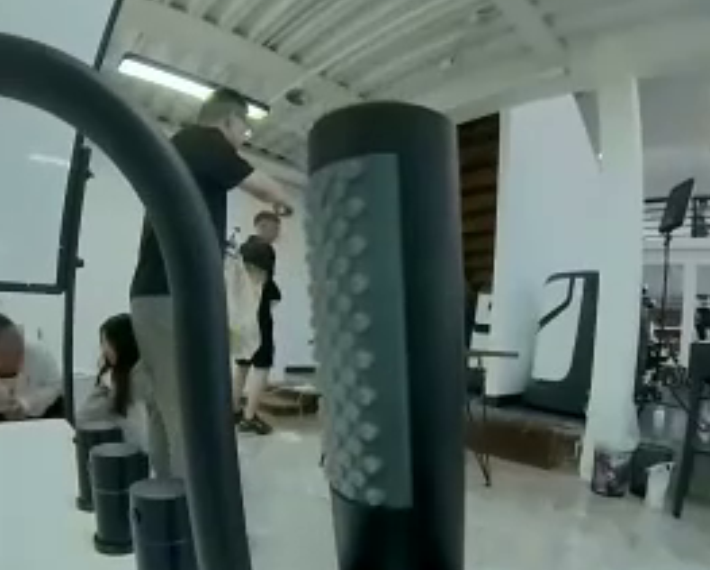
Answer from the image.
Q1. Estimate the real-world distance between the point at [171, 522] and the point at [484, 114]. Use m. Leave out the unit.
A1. 3.63

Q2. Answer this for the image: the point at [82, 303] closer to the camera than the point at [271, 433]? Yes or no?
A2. no

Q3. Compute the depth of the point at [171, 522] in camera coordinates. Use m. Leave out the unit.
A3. 0.22

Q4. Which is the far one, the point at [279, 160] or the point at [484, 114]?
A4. point at [279, 160]

